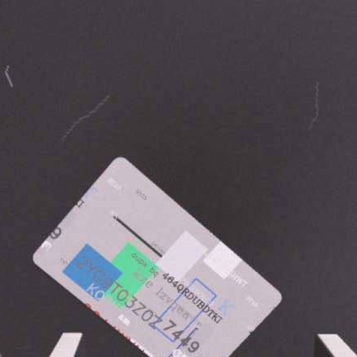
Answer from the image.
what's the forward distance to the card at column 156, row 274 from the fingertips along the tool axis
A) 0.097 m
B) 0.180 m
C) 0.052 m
C
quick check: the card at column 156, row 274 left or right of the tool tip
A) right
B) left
B
